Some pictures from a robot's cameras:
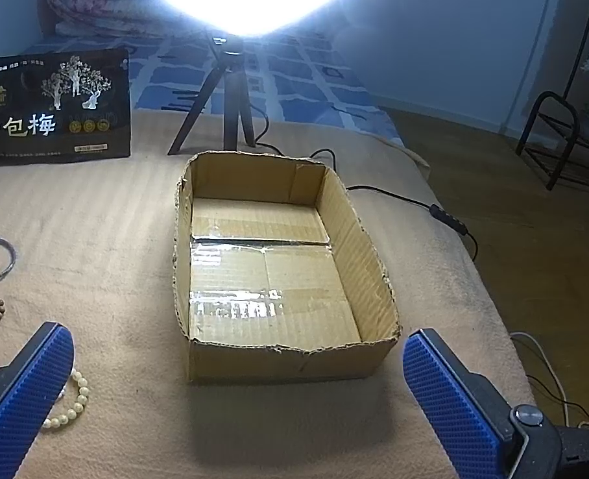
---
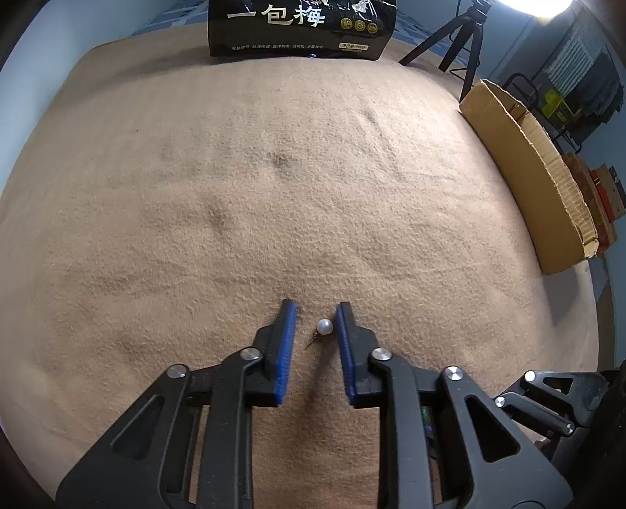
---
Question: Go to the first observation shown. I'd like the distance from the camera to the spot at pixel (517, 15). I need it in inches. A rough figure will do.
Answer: 62

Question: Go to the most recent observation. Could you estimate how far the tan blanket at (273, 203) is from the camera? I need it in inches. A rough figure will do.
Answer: 6

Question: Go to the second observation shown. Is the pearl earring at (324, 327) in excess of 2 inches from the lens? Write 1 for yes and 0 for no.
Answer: 1

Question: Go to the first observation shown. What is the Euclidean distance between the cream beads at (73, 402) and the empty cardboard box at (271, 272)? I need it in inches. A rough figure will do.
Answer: 9

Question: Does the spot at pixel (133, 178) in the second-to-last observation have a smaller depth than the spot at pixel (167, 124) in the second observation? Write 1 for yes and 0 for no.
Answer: 0

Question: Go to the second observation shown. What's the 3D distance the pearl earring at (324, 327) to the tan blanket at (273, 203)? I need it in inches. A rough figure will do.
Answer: 3

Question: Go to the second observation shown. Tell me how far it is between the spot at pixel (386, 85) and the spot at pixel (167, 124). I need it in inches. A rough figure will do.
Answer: 10

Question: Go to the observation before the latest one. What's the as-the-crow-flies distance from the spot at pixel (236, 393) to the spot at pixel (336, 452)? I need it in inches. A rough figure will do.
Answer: 4

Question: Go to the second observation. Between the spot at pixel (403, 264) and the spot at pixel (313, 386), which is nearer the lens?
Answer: spot at pixel (313, 386)

